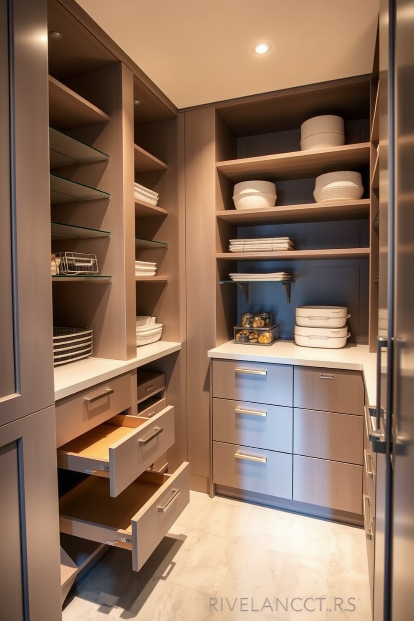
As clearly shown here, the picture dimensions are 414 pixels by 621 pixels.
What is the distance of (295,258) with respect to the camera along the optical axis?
236 cm

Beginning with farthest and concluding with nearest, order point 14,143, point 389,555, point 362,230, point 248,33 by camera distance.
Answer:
1. point 362,230
2. point 248,33
3. point 14,143
4. point 389,555

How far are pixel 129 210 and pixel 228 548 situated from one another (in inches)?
67.0

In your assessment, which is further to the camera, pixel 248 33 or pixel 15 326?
pixel 248 33

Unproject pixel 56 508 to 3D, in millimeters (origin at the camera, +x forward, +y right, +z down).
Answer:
(1260, -503, 664)

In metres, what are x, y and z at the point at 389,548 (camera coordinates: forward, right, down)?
(0.83, 0.40, 0.52)

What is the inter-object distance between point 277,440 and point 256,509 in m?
0.43

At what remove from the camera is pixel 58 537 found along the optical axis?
1255 millimetres

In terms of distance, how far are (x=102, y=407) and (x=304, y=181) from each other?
187 centimetres

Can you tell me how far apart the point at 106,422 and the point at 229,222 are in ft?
4.75

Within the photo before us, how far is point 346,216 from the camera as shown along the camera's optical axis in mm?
2254

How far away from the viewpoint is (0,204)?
3.35 ft

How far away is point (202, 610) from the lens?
146cm

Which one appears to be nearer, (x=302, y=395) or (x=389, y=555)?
(x=389, y=555)

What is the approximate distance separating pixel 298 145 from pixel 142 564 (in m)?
2.42

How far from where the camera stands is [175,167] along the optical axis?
232cm

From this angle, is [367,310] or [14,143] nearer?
[14,143]

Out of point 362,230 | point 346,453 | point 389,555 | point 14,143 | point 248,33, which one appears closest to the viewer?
point 389,555

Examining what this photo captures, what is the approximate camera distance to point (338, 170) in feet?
7.47

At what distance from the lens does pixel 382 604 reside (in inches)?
37.0

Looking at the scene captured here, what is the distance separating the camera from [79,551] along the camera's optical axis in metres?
1.57

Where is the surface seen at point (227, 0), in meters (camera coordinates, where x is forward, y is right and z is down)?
(1.40, 0.08, -1.15)

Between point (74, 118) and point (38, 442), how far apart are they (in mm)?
1450
